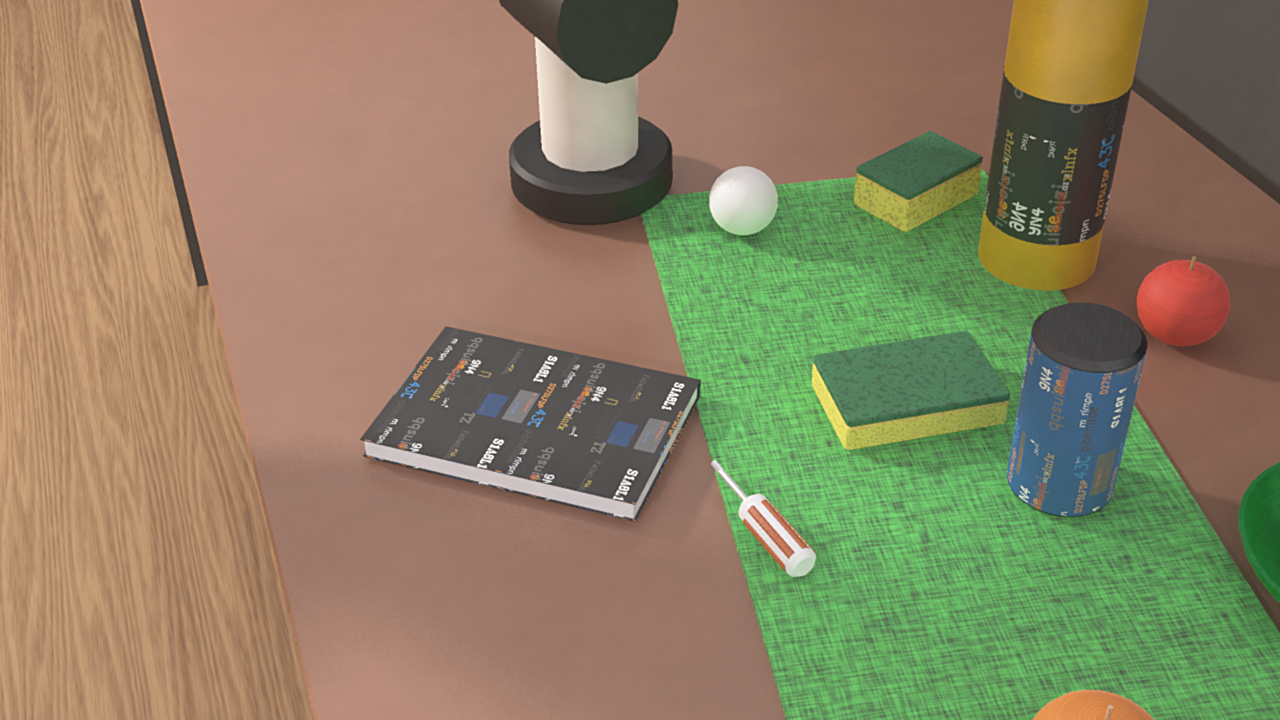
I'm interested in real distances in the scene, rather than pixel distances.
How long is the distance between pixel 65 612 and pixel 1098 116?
1417 millimetres

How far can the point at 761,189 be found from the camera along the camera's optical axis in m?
1.18

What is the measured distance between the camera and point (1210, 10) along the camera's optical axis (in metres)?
1.36

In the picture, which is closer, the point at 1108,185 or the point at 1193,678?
the point at 1193,678

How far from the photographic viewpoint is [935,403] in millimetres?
1005

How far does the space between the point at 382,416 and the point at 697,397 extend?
212 millimetres

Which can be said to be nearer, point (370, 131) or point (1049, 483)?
point (1049, 483)

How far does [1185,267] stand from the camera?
107.3 centimetres

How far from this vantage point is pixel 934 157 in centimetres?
123.0

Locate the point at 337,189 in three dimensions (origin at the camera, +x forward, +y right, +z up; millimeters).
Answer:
(1281, -250, 141)

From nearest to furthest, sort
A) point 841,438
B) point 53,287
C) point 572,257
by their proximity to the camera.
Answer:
point 841,438
point 572,257
point 53,287

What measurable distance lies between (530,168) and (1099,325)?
497 millimetres

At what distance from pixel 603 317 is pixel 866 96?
15.83 inches

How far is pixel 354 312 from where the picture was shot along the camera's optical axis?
3.755 feet

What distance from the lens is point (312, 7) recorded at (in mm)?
1556

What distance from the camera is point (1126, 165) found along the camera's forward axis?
1291mm

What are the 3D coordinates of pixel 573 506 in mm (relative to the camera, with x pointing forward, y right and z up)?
(972, -42, -92)
